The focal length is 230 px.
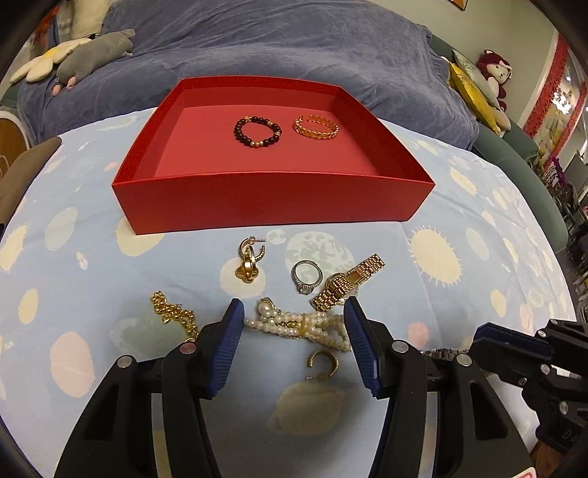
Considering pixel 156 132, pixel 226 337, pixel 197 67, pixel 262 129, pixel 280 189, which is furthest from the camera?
pixel 197 67

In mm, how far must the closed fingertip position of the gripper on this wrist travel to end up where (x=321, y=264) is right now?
39

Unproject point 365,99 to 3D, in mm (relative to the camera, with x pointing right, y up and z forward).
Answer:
(256, 539, 675)

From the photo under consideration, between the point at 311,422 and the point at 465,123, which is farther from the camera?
the point at 465,123

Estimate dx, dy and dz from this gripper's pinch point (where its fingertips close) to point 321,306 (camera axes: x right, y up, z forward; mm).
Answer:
(16, -1, 5)

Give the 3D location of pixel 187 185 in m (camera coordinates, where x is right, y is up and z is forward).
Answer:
(-0.063, 0.036, 0.118)

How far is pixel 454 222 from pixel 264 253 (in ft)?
0.738

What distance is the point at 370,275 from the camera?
0.158 m

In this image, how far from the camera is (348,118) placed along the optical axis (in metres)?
0.280

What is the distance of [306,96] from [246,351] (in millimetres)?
339

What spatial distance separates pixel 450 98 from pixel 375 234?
1.278 metres

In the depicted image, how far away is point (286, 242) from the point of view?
0.162m

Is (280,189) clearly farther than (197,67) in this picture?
No

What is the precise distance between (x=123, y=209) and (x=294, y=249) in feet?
0.401

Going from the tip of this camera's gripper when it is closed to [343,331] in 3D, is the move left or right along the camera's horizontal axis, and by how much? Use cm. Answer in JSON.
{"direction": "right", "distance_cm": 2.9}

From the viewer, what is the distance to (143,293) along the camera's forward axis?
4.66 inches

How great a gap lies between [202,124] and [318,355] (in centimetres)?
27.7

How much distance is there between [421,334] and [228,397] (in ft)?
0.439

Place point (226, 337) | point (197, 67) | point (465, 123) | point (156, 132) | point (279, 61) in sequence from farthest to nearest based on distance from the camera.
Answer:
point (465, 123) > point (279, 61) > point (197, 67) > point (156, 132) > point (226, 337)

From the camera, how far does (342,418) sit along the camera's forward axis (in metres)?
0.100

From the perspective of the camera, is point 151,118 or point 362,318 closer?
point 362,318

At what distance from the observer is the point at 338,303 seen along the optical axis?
141 mm

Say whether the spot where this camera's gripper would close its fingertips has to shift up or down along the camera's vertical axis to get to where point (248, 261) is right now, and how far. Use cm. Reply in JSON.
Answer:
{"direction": "up", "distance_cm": 2.6}

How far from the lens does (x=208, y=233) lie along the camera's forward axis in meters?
0.153

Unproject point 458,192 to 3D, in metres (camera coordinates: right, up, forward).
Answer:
(0.243, 0.083, 0.270)

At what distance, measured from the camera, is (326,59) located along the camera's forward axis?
65.4 centimetres

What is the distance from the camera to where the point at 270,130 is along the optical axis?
0.820 ft
